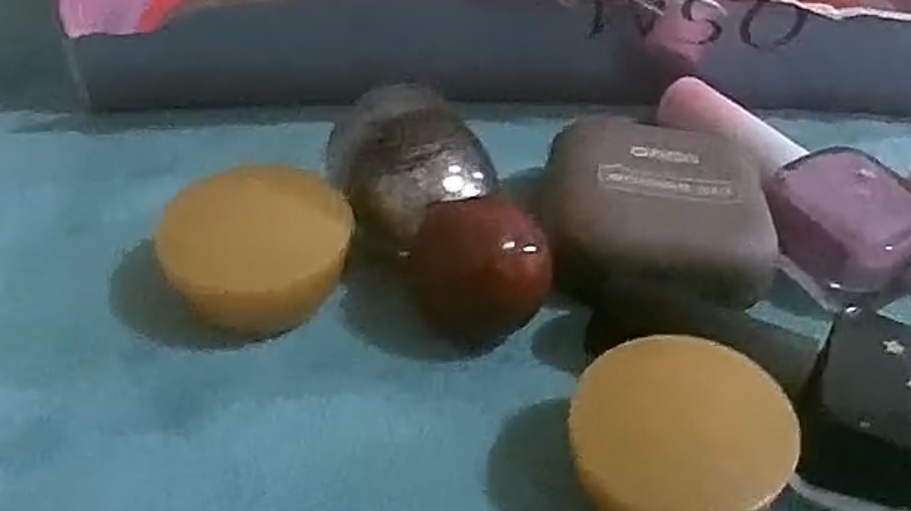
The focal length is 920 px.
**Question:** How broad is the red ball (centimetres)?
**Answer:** 2.6

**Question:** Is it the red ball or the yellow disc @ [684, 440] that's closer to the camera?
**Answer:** yellow disc

